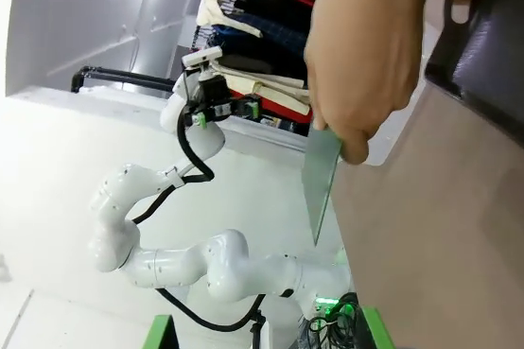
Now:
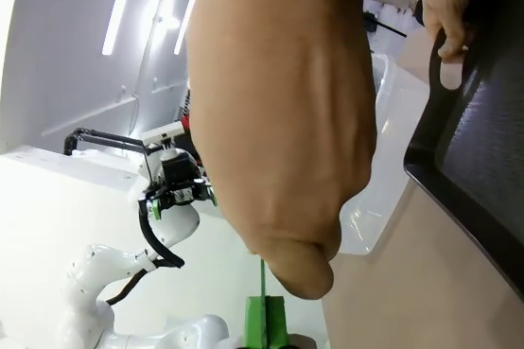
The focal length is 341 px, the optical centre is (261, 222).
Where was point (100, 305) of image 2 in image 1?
[128, 223]
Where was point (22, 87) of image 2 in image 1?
[28, 29]
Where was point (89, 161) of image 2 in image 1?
[98, 97]
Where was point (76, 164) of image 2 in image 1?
[85, 100]
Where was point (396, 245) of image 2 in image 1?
[407, 156]
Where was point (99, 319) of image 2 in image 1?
[129, 235]
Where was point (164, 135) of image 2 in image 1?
[203, 58]
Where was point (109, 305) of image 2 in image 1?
[135, 223]
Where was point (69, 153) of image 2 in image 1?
[76, 91]
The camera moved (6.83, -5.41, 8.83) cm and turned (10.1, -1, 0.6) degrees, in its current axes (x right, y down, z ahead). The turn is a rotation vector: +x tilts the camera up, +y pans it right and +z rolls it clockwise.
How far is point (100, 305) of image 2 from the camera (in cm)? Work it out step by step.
In image 1: (128, 223)
Lens distortion: too large to triangulate
Depth by eye: about 83.5 cm
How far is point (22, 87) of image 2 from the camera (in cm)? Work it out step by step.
In image 1: (28, 29)
Lens distortion: too large to triangulate
Depth by eye: about 167.5 cm
